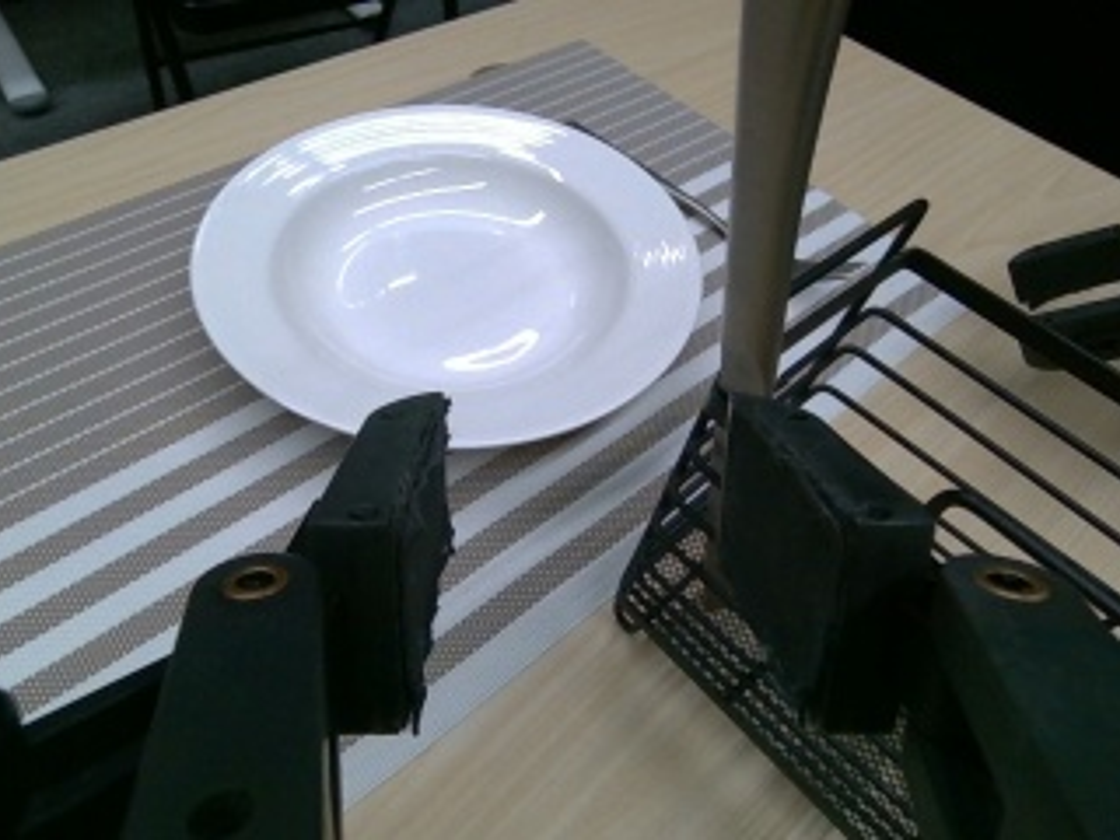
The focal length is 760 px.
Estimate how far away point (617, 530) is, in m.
0.28
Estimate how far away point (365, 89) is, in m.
0.45
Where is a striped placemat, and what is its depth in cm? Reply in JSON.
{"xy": [78, 463], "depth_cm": 28.2}
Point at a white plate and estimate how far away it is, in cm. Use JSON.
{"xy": [446, 253], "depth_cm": 35.6}
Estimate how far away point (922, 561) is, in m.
0.07
